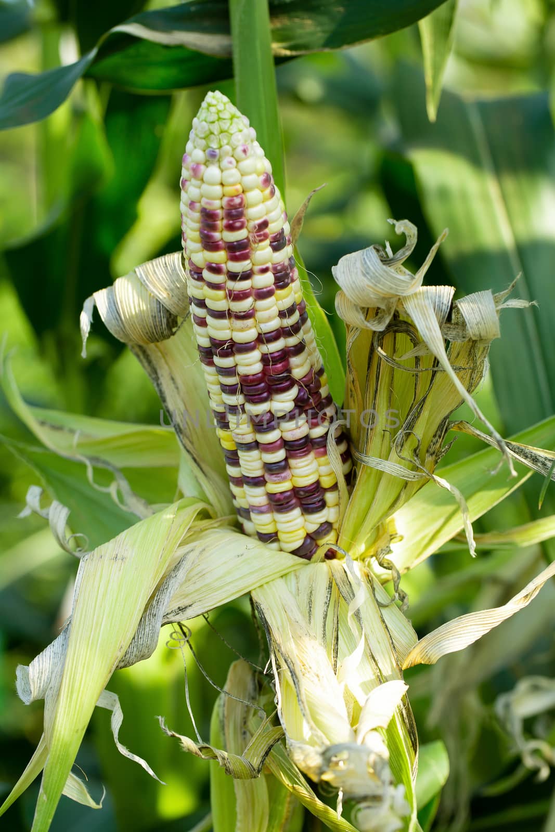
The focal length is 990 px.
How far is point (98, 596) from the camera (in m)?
0.33
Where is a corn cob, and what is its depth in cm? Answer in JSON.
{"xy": [257, 338], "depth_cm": 33.8}
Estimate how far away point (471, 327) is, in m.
0.31
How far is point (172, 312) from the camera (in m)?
0.37
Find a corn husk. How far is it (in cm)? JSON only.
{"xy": [406, 380], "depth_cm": 35.2}
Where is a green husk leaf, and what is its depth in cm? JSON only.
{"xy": [166, 360], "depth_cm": 39.0}
